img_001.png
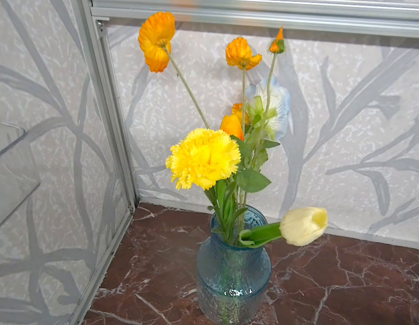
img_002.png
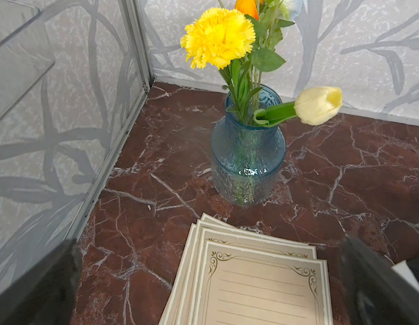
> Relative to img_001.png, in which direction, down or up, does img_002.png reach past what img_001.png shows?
down
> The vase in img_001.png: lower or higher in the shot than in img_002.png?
lower
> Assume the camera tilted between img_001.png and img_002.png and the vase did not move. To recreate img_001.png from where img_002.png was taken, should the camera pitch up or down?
up
